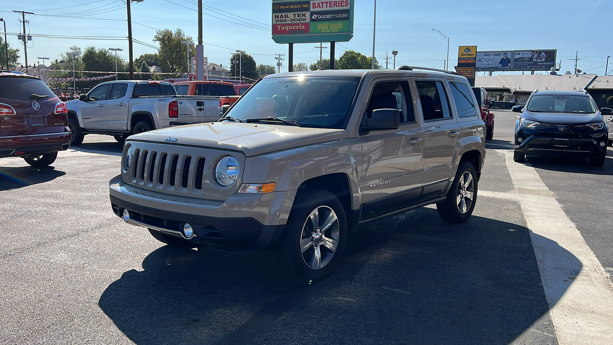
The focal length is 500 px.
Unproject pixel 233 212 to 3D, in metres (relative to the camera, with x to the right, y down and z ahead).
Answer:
(-0.54, 0.29, 3.71)

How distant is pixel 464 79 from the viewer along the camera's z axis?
6828 millimetres

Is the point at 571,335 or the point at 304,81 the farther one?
the point at 304,81

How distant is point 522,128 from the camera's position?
1208 centimetres

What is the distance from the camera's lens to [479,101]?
56.0ft

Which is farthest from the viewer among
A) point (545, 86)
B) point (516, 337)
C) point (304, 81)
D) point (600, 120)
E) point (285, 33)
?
point (545, 86)

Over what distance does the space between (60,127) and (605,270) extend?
30.6ft

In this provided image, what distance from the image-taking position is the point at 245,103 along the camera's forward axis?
18.1 feet

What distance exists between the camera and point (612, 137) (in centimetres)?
1525

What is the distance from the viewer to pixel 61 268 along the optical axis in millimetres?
4613

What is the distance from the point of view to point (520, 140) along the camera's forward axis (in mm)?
12117

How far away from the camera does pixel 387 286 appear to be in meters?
4.33

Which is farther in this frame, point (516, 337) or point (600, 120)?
point (600, 120)

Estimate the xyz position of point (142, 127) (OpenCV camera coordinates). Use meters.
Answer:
(-4.53, -1.23, 13.91)

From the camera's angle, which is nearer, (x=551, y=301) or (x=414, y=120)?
(x=551, y=301)

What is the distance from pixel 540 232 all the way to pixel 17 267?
19.0 ft

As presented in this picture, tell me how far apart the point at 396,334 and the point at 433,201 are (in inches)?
109

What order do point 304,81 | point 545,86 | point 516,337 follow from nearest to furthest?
point 516,337
point 304,81
point 545,86

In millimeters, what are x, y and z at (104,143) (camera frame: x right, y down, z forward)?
(-6384, -903, 15961)

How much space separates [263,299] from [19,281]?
2.11 metres

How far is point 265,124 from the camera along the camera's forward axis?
4.86 m

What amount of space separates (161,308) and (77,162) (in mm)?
8669

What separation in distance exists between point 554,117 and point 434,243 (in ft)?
25.9
